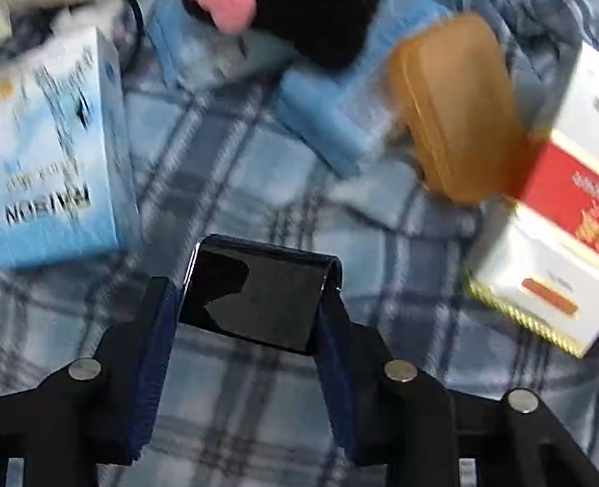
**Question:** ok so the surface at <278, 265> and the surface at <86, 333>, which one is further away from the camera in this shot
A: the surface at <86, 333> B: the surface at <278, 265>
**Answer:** A

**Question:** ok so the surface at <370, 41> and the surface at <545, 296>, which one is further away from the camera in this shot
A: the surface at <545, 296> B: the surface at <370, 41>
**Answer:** B

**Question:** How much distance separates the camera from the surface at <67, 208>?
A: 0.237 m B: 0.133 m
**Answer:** B

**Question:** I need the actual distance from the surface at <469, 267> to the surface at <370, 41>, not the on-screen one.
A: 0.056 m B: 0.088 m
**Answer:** B

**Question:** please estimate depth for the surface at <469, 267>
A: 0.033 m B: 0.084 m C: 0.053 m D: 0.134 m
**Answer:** D

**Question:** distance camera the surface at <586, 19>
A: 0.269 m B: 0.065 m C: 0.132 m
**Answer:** C

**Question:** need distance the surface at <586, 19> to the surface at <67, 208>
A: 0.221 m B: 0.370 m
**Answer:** A

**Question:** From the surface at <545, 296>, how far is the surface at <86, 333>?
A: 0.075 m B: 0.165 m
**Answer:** B

